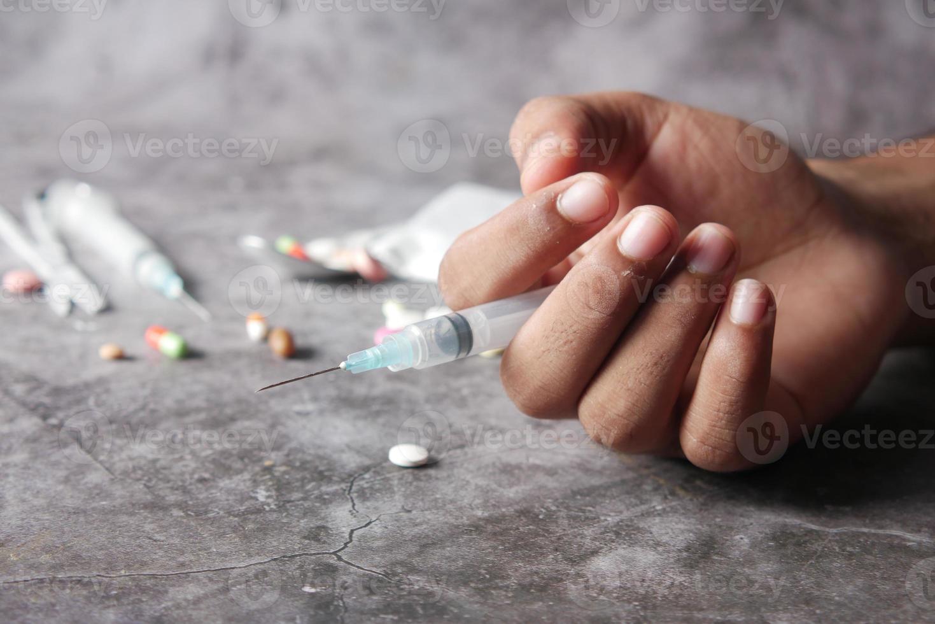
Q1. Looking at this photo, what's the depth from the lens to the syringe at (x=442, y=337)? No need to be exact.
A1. 29 cm

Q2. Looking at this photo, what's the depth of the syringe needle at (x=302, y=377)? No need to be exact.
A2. 27 cm

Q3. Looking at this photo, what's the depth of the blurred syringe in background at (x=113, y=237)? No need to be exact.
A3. 46 cm

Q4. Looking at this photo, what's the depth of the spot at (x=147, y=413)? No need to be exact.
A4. 34 cm

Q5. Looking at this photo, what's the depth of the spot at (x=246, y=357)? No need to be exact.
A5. 38 cm

